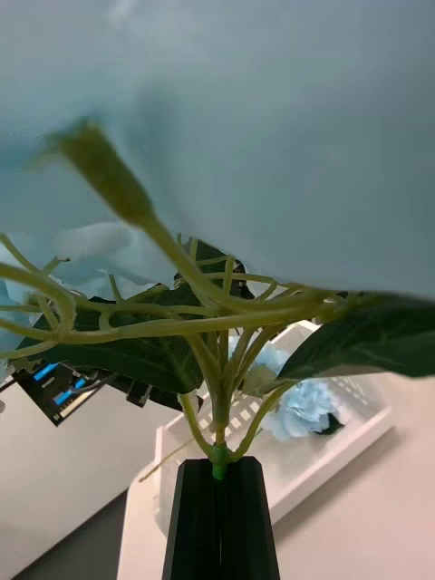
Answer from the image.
distance camera to the spot at pixel (107, 500)	246 centimetres
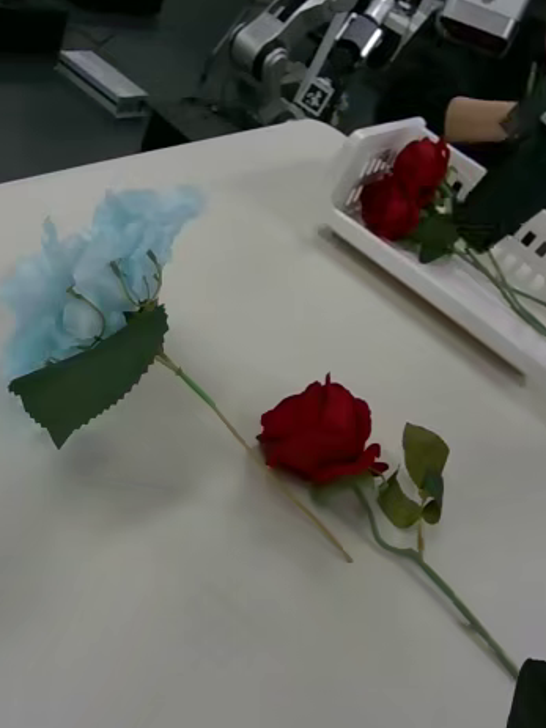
distance camera to the spot at pixel (132, 76)	284 centimetres
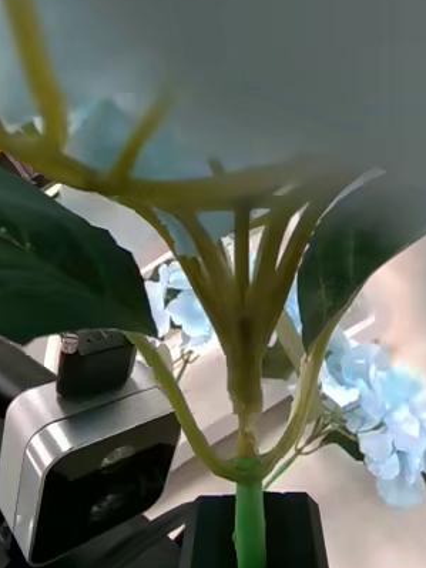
distance camera to the spot at pixel (388, 324)	60 centimetres
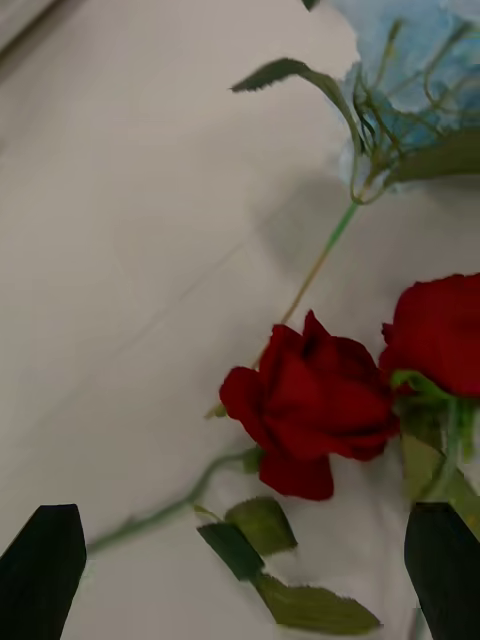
distance camera to the spot at pixel (305, 381)	19 centimetres
